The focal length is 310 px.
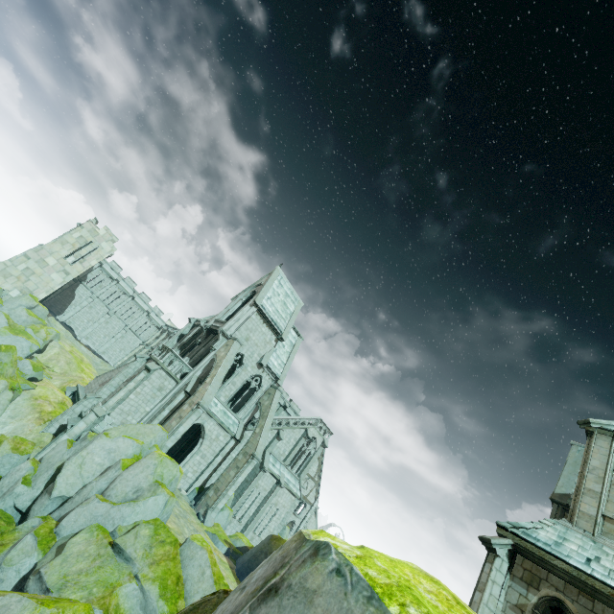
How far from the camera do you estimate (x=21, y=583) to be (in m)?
12.6

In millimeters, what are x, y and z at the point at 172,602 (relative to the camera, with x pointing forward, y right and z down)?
(11430, -5018, 10983)

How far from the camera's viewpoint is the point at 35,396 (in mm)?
24234

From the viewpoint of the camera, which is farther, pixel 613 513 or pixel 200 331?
pixel 200 331

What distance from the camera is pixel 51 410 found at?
960 inches

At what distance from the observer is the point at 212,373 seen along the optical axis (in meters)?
24.8

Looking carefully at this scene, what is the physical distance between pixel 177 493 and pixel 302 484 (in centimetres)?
2045

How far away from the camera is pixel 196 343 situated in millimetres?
33000

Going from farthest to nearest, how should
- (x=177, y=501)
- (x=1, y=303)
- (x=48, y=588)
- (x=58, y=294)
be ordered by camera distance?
(x=58, y=294), (x=1, y=303), (x=177, y=501), (x=48, y=588)

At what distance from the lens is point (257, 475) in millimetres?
30203

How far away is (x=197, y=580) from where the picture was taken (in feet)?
40.5

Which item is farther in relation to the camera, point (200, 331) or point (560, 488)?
point (200, 331)

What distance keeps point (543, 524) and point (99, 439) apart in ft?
72.5

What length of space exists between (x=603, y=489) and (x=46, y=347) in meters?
47.4

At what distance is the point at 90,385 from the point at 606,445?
3819 cm

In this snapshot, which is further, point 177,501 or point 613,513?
point 177,501

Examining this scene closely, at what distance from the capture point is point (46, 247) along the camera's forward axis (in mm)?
37844

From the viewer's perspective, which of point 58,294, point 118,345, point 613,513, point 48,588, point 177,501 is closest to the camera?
point 613,513

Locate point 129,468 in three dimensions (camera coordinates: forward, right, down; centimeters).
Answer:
(1619, -933, 852)

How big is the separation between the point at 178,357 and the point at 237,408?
927cm

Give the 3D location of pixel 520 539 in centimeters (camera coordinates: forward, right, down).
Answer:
(983, 683, 745)

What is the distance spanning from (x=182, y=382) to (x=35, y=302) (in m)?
24.1

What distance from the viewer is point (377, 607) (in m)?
1.07
